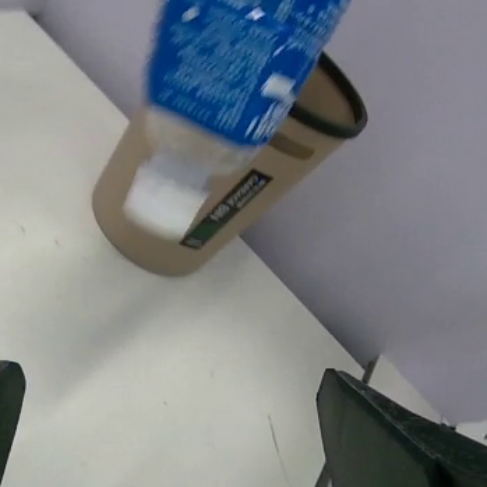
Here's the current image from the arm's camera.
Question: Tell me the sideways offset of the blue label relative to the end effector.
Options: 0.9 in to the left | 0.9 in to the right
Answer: 0.9 in to the right

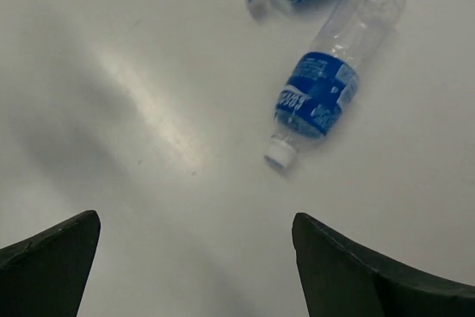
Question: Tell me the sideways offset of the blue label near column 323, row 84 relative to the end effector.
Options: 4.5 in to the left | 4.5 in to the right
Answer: 4.5 in to the right

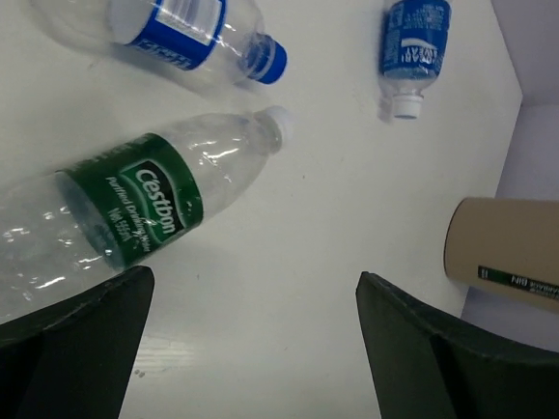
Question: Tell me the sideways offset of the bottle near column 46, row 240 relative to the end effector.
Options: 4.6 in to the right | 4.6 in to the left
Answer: 4.6 in to the left

